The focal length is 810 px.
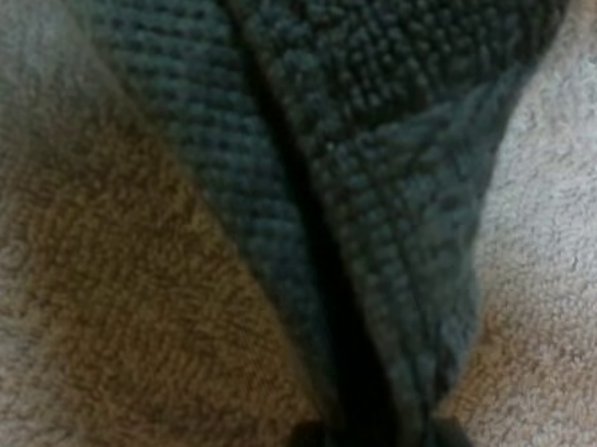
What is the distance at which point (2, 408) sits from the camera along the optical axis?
17.0 centimetres

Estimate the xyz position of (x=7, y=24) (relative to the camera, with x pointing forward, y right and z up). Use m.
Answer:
(0.152, -0.053, 0.036)

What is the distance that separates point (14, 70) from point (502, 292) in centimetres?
10.6

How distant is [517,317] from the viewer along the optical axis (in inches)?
6.86

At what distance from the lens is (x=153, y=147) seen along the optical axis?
0.141 meters

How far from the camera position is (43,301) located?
6.60 inches

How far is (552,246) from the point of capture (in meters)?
0.172

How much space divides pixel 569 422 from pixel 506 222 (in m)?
0.056

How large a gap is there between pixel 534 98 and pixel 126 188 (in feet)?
0.270

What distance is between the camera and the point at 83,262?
166 millimetres

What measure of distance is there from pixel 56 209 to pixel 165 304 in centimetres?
2.9

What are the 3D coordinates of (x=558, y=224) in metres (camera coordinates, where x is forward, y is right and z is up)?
(0.173, 0.056, 0.000)

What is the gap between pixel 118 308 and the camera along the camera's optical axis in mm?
170

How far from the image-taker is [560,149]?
0.569 feet

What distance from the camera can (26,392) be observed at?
17.1 centimetres

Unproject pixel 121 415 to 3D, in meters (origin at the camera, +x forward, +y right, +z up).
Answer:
(0.175, -0.037, -0.040)

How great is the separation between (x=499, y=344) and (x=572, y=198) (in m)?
0.036

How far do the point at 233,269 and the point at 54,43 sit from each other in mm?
53
